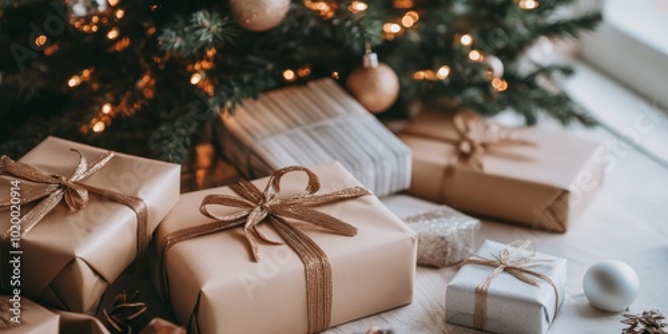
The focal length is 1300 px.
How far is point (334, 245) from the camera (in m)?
1.250
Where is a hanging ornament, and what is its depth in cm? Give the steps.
Pixel: (374, 84)
Edge pixels: (366, 51), (385, 110)
Size in the image = sqrt((385 - 366)**2 + (110 - 51)**2) = 62 px
Real size ~ 7.2 cm
Depth = focal length * real size / size in the image = 1300 * 7.2 / 62 = 151.0 cm
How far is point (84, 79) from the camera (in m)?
1.491
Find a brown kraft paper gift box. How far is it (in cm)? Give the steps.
Pixel: (507, 174)
Edge pixels: (413, 158), (597, 187)
Size in the image = sqrt((597 - 413)**2 + (187 - 158)**2) = 186 px
Real size ~ 21.0 cm
Depth = focal length * real size / size in the image = 1300 * 21.0 / 186 = 146.8 cm
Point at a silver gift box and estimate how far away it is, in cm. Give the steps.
Pixel: (314, 136)
Edge pixels: (221, 119), (410, 154)
Size in the image = sqrt((410 - 221)**2 + (154 - 119)**2) = 192 px
Real size ~ 21.8 cm
Depth = focal length * real size / size in the image = 1300 * 21.8 / 192 = 147.6 cm
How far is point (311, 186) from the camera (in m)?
1.301
